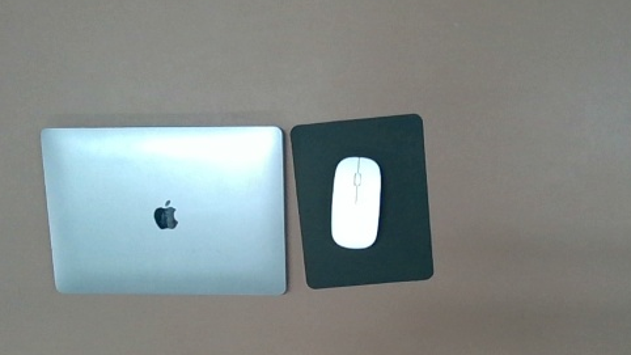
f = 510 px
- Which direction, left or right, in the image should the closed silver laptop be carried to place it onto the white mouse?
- right
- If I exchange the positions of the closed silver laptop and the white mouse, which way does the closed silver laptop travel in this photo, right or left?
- right
